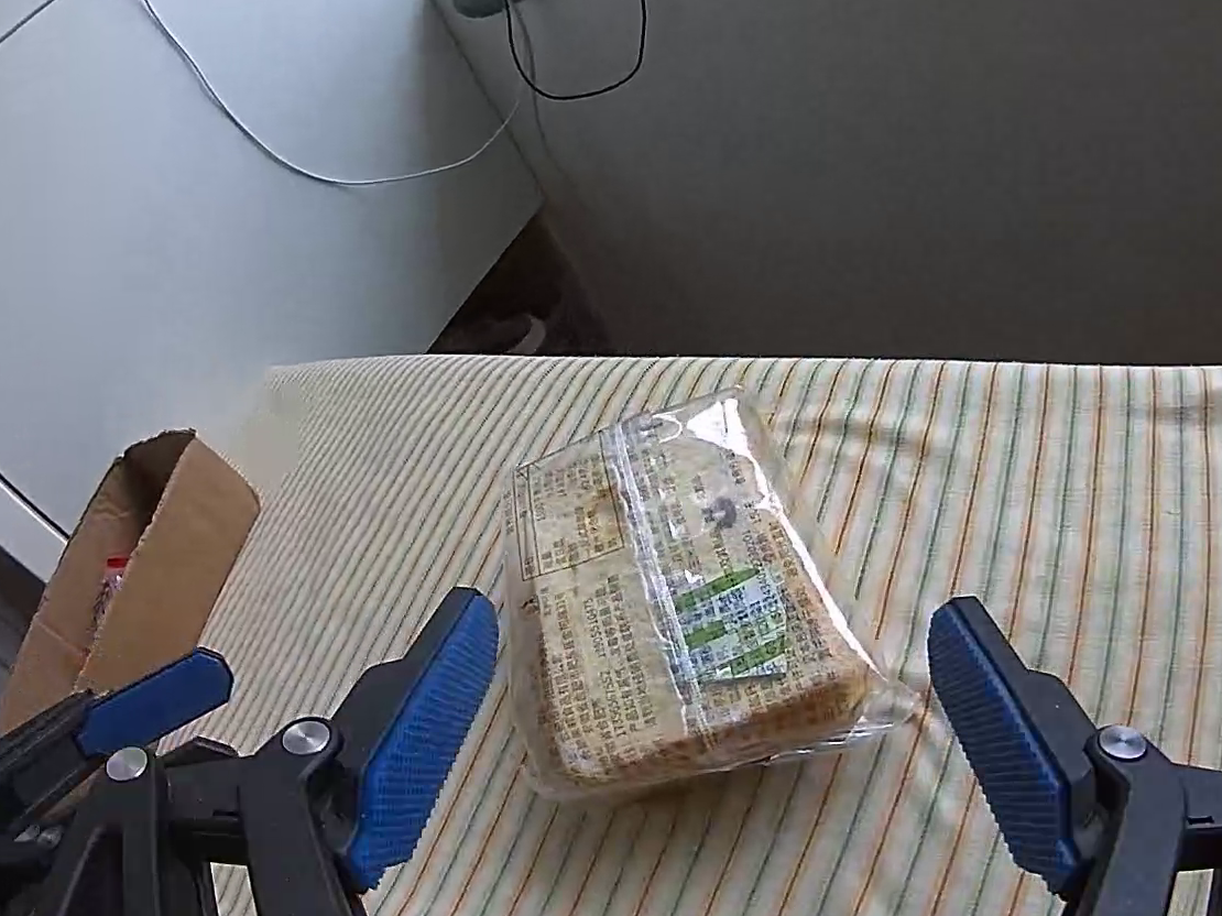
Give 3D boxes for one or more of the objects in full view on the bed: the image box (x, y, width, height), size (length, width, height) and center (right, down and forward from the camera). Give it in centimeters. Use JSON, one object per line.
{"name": "plastic wrapped food package", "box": [504, 392, 416, 405], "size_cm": [10.5, 9.6, 4.2], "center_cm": [1.7, 4.1, 18.8]}

